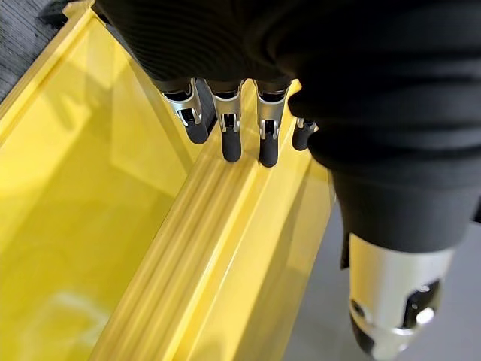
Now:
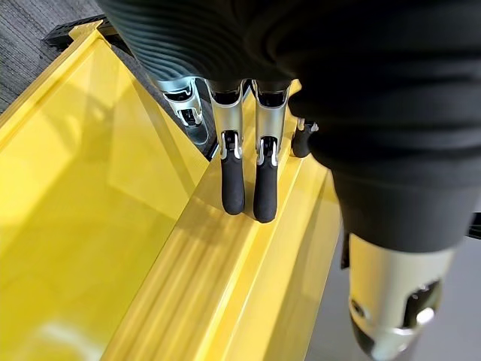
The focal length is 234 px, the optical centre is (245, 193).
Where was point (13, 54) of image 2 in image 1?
[9, 33]
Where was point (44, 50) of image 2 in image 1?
[39, 27]
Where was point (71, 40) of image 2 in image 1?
[66, 18]
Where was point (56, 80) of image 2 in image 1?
[56, 62]
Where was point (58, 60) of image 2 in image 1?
[55, 41]
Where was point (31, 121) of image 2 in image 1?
[34, 104]
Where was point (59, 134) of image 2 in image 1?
[62, 116]
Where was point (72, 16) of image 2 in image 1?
out of view
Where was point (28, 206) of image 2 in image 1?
[38, 185]
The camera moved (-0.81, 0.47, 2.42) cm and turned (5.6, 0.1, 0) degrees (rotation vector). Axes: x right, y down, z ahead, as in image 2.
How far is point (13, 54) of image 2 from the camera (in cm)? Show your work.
In image 1: (9, 33)
Lens distortion: too large to triangulate
Depth: about 47.0 cm
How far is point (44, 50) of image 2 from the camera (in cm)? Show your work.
In image 1: (39, 27)
Lens distortion: small
Corrected for the turn = (39, 27) rotated by (-5.6, -0.1, 0) degrees = (51, 59)
Shift in y = 59 - 50 = 9 px, too small to triangulate
Depth: about 51.1 cm
